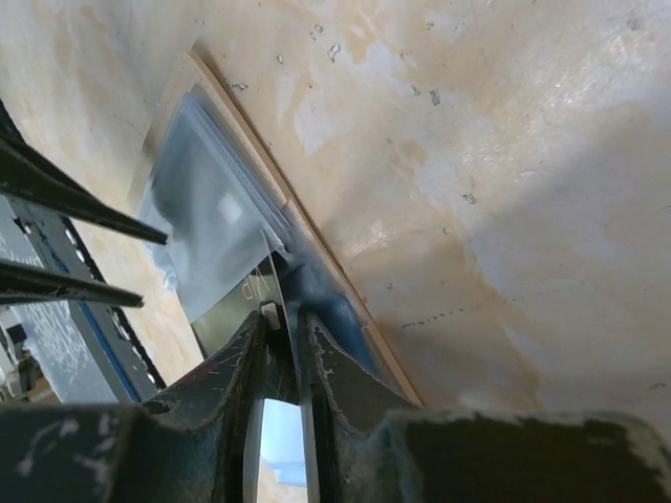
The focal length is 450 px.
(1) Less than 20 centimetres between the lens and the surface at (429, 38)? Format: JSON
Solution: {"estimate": true}
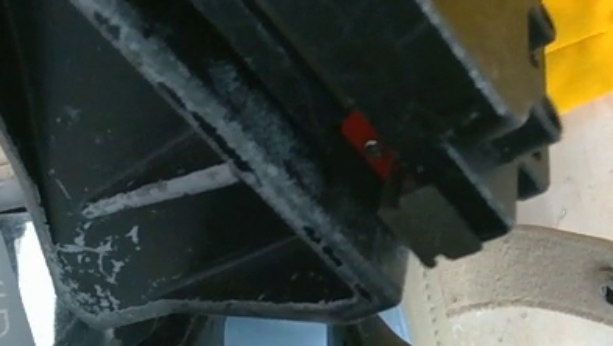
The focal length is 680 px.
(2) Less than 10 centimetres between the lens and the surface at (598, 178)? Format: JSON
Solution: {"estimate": false}
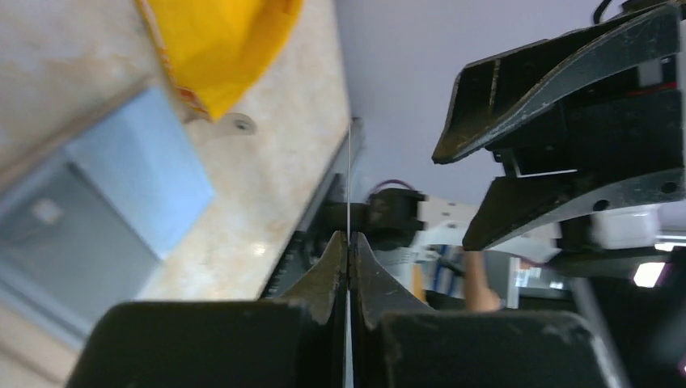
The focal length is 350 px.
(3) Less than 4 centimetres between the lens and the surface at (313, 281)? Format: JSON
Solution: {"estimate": false}
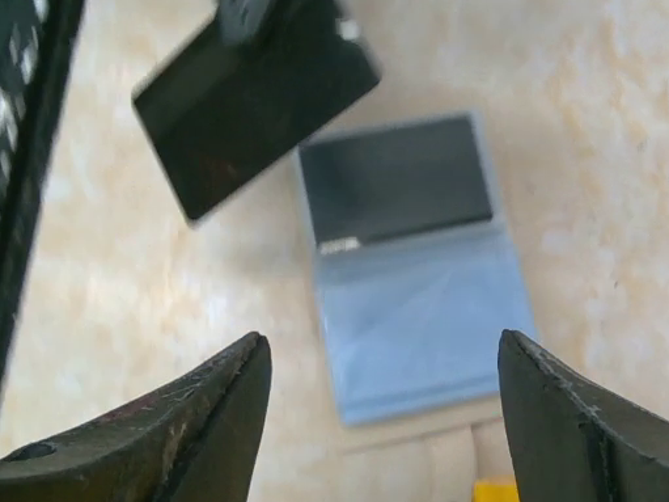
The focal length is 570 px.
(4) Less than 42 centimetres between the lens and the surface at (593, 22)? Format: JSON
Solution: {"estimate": true}
